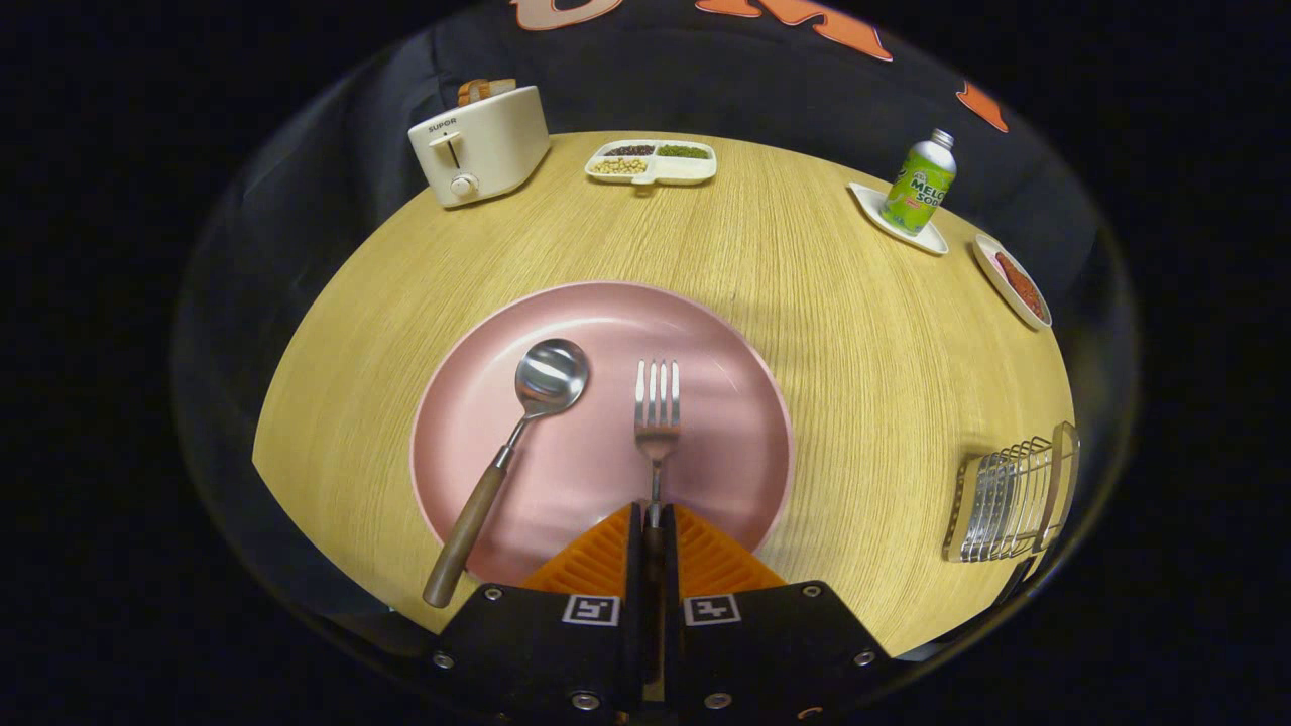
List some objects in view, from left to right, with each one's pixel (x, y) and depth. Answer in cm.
1. spoon with wooden handle: [553, 374], 19.0 cm
2. white divided tray: [666, 170], 31.8 cm
3. pink plate: [731, 463], 17.1 cm

